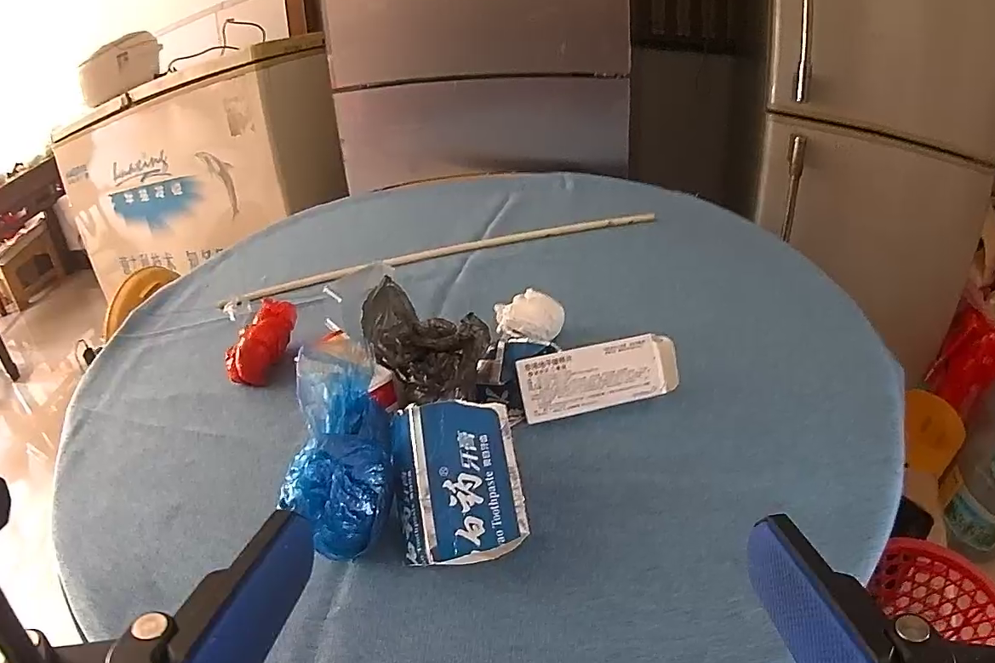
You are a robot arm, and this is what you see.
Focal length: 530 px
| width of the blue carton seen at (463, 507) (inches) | 3 |
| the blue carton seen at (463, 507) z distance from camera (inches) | 11 |
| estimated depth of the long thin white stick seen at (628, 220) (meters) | 0.66 |
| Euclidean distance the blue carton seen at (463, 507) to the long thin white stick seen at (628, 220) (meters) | 0.50 |
